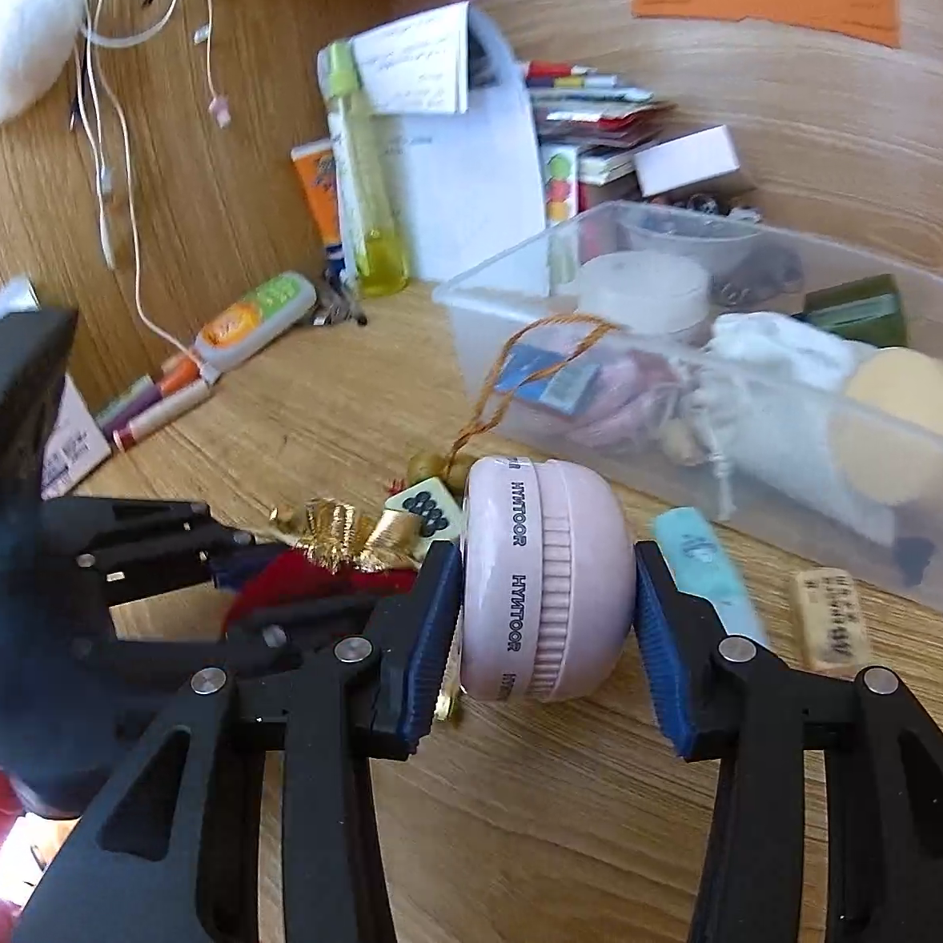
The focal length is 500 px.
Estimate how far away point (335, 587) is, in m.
0.150
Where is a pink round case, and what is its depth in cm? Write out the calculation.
Pixel: (549, 565)
Edges: (466, 577), (635, 583)
Apparent span = sqrt((635 - 466)^2 + (583 - 577)^2) = 169 px
Actual span ≈ 3.4 cm
Depth = focal length * actual span / apparent span = 500 * 3.4 / 169 = 10.1 cm
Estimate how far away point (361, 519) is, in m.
0.166
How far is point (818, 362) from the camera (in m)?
0.167
